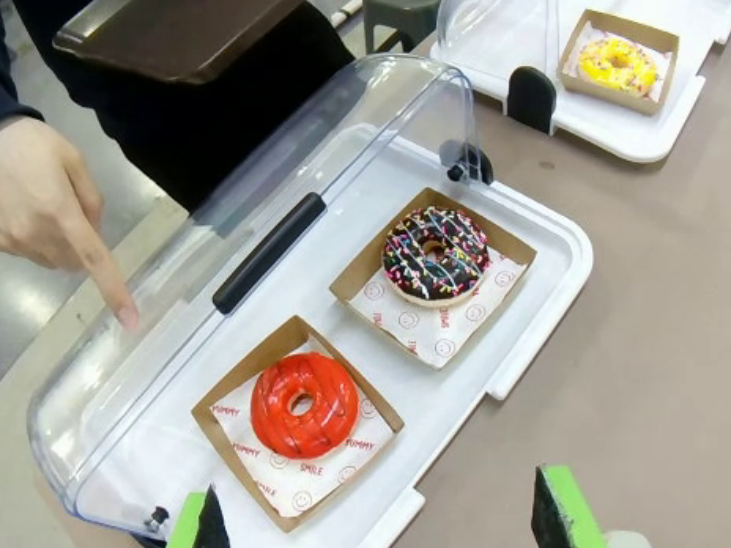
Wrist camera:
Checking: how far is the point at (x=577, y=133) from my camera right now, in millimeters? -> about 561 millimeters
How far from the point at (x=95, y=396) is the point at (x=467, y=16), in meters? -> about 0.548 meters
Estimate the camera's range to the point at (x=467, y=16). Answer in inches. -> about 23.9 inches
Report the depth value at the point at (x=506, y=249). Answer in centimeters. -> about 50.7 centimeters
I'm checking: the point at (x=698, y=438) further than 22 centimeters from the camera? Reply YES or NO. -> YES
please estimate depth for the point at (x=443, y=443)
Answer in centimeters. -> about 43.5 centimeters
